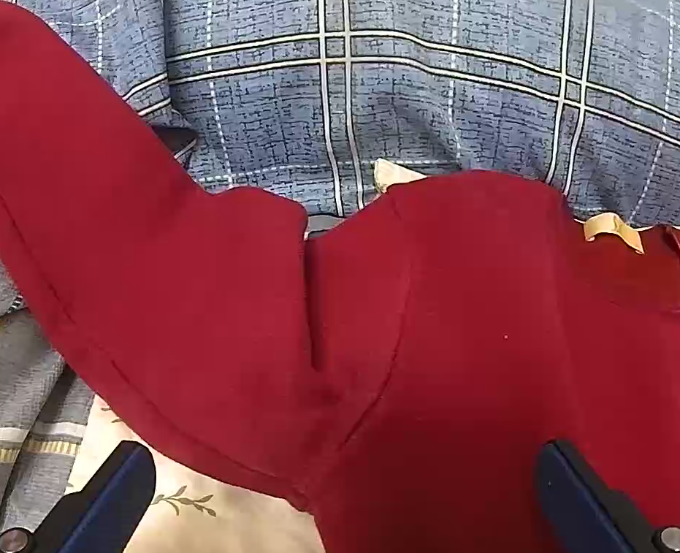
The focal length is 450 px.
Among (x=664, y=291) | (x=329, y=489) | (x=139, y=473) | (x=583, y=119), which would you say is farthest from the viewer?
(x=583, y=119)

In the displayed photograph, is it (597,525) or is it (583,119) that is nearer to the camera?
(597,525)

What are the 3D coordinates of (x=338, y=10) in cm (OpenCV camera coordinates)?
(-0.1, -14.3, 21.1)

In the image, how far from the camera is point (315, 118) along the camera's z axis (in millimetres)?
246

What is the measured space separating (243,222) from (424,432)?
0.129 meters

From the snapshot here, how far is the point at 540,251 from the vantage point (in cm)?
19.6

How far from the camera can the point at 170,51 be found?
0.225m

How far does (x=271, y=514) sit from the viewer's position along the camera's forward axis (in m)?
0.124

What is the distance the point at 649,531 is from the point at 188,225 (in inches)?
8.26

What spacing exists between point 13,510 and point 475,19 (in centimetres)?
31.5

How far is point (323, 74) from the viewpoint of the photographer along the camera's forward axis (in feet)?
0.753

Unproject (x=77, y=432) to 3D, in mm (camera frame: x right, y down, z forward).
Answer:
(-107, 61, 152)

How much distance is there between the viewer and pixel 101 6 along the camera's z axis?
0.206 meters

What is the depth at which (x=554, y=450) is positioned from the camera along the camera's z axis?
97 millimetres

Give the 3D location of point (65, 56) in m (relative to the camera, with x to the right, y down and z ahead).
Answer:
(-0.157, -0.130, 0.202)

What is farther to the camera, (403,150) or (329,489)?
(403,150)

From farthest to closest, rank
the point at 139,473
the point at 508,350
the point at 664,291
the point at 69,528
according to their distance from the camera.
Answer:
the point at 664,291 > the point at 508,350 > the point at 139,473 > the point at 69,528

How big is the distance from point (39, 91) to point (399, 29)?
0.195m

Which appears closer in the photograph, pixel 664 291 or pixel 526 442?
pixel 526 442

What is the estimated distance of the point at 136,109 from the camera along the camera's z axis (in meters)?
0.226

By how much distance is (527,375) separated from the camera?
0.469ft

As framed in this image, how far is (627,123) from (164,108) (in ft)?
0.887

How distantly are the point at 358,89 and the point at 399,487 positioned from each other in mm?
200
